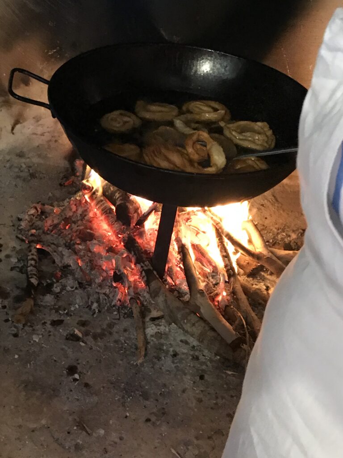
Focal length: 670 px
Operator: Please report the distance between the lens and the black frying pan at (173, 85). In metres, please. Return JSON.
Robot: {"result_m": 1.341}
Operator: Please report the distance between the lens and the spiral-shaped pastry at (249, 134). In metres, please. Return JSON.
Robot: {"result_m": 1.207}
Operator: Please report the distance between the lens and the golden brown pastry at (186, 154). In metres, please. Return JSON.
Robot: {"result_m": 1.165}
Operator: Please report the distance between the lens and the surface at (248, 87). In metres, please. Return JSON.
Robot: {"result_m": 1.320}
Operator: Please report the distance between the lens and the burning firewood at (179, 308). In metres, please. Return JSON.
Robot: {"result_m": 1.305}
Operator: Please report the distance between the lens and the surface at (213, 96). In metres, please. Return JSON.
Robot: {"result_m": 1.338}
